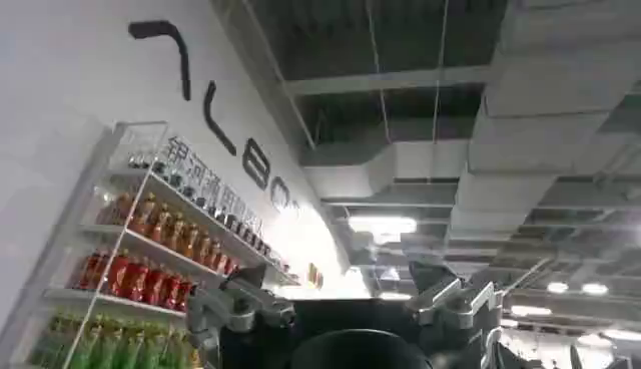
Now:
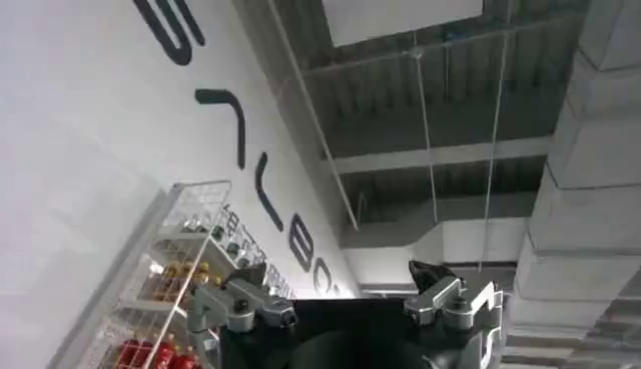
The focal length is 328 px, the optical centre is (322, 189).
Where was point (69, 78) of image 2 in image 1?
out of view
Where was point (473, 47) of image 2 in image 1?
out of view
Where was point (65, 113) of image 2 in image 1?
out of view
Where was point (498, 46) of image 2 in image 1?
out of view
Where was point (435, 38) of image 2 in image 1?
out of view
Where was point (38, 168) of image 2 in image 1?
out of view
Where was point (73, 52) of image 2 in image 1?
out of view
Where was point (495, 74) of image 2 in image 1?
out of view
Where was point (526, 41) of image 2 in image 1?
out of view
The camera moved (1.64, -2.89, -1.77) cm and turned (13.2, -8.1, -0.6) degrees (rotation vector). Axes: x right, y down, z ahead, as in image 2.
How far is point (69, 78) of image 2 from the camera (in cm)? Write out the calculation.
In image 1: out of view, so can't triangulate
Estimated depth ≈ 72.1 cm
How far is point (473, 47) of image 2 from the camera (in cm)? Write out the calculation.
In image 1: out of view, so can't triangulate
Estimated depth ≈ 174.0 cm
